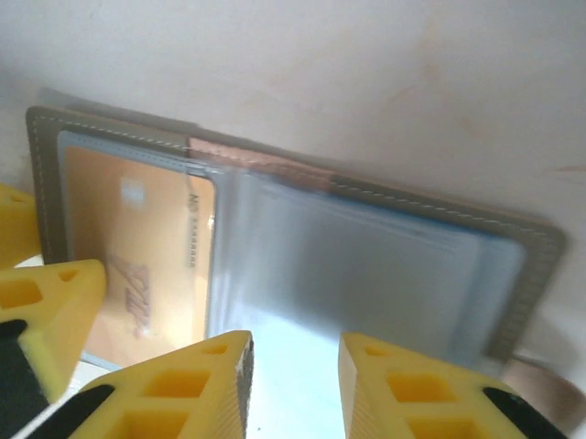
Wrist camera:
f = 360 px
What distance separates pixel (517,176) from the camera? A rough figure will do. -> 9 cm
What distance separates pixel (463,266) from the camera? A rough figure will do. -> 10 cm
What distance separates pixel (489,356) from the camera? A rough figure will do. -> 10 cm
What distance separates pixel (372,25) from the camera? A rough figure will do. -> 8 cm
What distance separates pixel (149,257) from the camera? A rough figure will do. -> 12 cm
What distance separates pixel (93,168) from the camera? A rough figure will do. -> 12 cm
